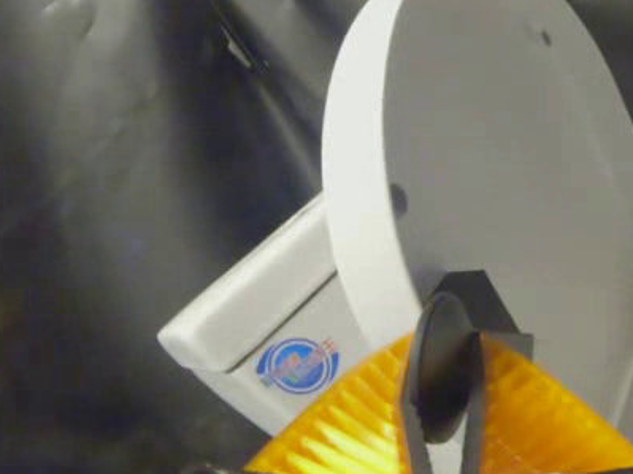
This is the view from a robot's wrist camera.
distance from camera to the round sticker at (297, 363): 37 centimeters
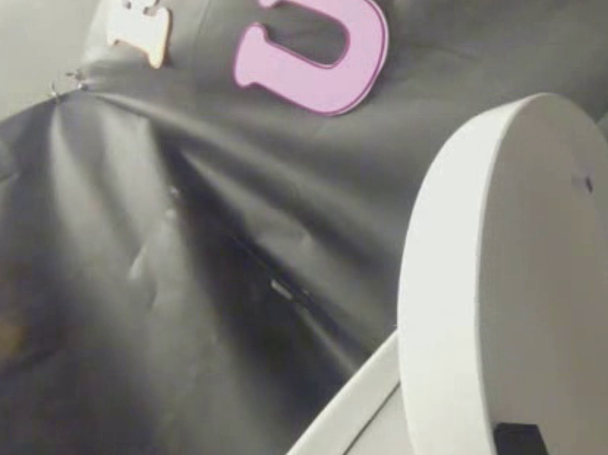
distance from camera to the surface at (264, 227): 101 centimeters
